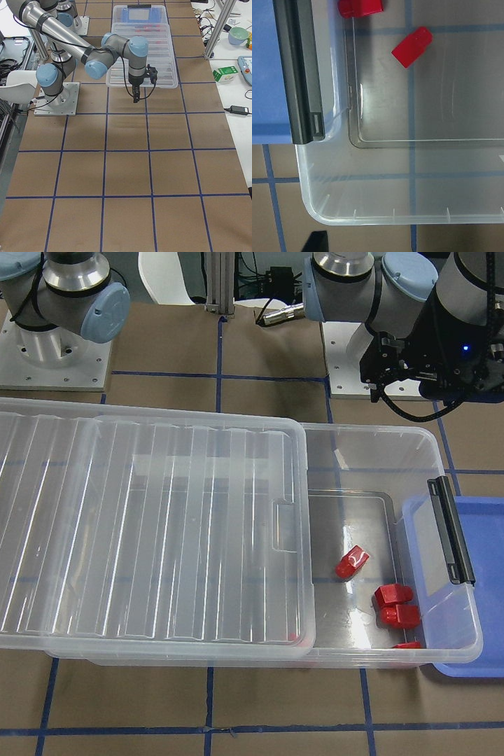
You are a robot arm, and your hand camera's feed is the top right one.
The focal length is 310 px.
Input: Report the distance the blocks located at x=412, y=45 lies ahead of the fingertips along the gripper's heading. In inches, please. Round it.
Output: 11
